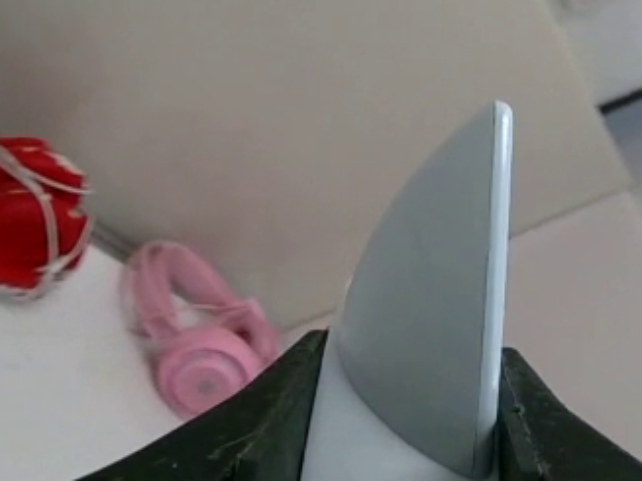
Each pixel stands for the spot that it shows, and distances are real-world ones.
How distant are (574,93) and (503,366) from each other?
2.413 ft

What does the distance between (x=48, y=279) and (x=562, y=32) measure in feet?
1.779

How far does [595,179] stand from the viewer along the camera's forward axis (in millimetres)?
926

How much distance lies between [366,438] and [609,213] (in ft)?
2.979

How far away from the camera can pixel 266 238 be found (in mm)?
965

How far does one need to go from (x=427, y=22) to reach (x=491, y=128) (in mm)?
615

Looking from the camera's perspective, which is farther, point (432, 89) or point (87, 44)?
point (432, 89)

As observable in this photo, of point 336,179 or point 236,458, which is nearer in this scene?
point 236,458

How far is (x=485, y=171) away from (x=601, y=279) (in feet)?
2.797

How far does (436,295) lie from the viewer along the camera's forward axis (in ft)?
0.398

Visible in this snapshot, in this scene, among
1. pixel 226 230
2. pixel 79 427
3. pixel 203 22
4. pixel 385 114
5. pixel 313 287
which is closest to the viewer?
pixel 203 22

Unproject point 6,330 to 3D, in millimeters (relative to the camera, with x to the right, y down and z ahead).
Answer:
(-269, 79, 713)

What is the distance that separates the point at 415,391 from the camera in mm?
117

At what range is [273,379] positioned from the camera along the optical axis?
12.4 cm

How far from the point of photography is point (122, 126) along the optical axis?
790 mm

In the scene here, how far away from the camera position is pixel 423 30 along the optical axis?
2.360 feet

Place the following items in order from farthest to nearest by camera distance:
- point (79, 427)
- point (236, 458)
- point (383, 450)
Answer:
point (79, 427) > point (383, 450) > point (236, 458)

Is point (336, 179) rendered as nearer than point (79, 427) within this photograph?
No

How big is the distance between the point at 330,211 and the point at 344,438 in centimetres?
81.9

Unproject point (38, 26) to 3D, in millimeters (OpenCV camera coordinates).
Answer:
(-231, -177, 687)

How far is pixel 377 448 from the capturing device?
0.375ft

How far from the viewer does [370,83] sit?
76.8 centimetres

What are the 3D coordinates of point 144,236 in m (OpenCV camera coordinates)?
(-0.201, -0.004, 0.939)
